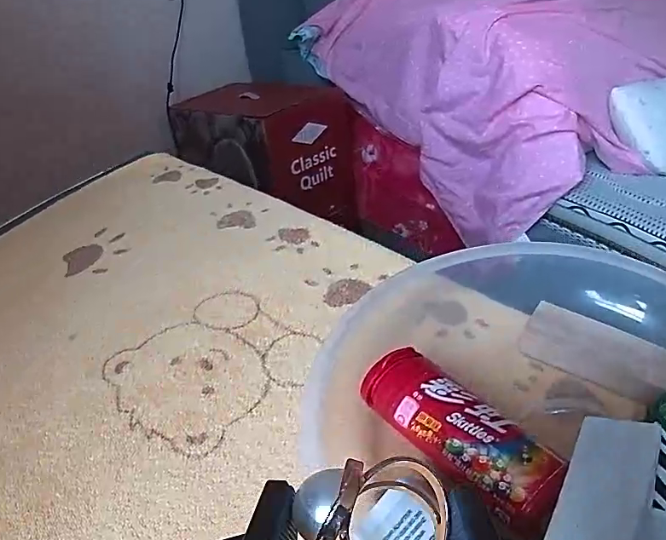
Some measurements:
what is distance of the surface at (x=399, y=223) to the camera
approximately 1430 mm
Give the depth of the surface at (x=450, y=401) relative to the camera.
approximately 192 mm
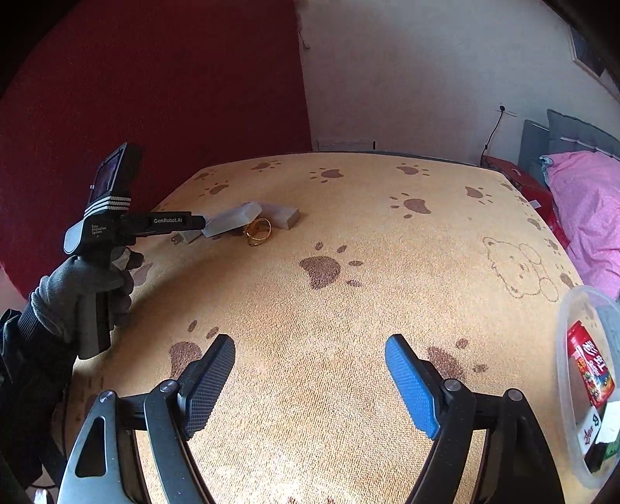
what is distance of the surface at (x=458, y=263) to the camera
approximately 220 mm
Give the depth of the surface at (x=316, y=318) relative to the camera.
approximately 197 mm
